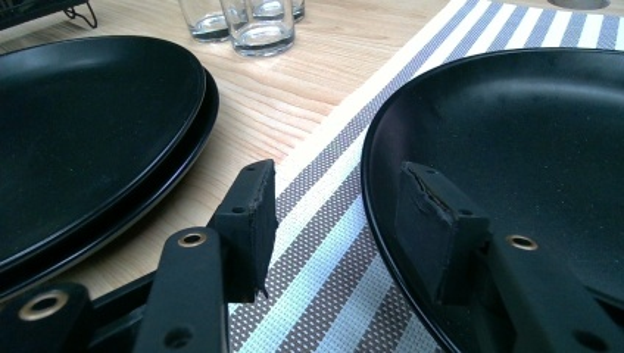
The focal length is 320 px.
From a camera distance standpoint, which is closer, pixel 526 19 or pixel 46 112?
pixel 46 112

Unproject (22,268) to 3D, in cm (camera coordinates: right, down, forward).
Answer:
(-9.9, 3.2, 10.9)

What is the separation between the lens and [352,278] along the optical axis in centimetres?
12.9

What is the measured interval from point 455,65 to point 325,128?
0.274 feet

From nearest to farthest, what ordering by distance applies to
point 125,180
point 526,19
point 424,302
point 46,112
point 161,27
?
point 424,302 < point 125,180 < point 46,112 < point 526,19 < point 161,27

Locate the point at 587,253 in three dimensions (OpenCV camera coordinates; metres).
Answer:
(0.108, 0.030, 0.123)

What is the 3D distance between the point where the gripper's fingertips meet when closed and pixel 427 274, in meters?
0.042

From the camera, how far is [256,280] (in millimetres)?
77

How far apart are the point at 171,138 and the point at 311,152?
75 mm

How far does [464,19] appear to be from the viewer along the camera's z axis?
0.964ft

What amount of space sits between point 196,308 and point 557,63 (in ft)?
0.738

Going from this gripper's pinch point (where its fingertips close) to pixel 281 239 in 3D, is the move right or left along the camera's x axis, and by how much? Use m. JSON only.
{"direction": "left", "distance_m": 0.022}

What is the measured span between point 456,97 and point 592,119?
70 mm

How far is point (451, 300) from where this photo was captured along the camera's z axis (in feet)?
0.250

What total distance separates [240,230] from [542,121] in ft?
0.589

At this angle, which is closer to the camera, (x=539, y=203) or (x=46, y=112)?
(x=539, y=203)

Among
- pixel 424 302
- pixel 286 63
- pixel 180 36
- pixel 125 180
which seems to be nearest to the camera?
pixel 424 302

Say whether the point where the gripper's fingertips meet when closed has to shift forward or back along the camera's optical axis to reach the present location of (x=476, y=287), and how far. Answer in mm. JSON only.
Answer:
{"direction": "back", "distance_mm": 40}

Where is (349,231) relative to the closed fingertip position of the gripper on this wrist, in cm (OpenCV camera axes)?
(0.8, 1.8, 3.2)

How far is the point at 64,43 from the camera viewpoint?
0.776 feet

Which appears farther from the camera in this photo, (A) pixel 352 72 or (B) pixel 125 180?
(A) pixel 352 72

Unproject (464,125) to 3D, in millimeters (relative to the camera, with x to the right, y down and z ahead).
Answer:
(83, -28, 173)

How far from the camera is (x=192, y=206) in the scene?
0.536ft

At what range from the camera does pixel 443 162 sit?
157 mm

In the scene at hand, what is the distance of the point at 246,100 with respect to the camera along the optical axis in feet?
0.749

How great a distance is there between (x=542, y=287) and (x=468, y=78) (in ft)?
0.528

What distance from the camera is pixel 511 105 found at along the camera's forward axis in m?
0.182
